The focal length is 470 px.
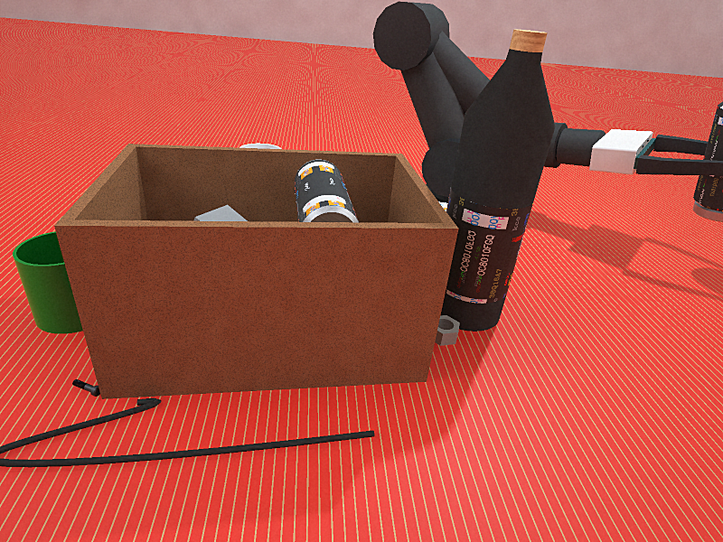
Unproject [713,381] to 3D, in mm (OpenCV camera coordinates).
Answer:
(380, 120, 508)

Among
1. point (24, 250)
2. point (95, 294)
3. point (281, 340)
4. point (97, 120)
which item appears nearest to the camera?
point (95, 294)

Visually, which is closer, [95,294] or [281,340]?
[95,294]

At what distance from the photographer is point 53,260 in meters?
0.513

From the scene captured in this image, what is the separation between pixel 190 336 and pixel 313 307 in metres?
0.106

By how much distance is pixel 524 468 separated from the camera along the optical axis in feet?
1.285

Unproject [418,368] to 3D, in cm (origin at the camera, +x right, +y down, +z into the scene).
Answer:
(5.6, 9.5, 45.9)

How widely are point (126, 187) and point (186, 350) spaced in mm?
178

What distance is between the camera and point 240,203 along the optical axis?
54.2 centimetres

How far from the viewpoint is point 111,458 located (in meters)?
0.362

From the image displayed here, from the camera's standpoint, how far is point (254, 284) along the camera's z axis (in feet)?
1.248

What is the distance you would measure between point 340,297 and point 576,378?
0.905 feet

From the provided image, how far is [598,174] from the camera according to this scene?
1.128 meters

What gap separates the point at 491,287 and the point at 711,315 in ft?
1.114

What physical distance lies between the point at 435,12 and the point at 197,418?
0.662 m

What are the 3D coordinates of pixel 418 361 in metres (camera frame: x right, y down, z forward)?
(0.055, 0.088, 0.454)

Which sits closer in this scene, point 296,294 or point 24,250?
point 296,294

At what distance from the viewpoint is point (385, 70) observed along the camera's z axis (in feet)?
7.681

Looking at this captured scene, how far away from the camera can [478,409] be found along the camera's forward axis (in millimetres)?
444

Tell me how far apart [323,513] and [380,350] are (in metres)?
0.147

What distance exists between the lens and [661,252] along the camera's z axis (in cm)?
77.9

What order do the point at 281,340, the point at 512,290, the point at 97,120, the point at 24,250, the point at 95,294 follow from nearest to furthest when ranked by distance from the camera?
1. the point at 95,294
2. the point at 281,340
3. the point at 24,250
4. the point at 512,290
5. the point at 97,120
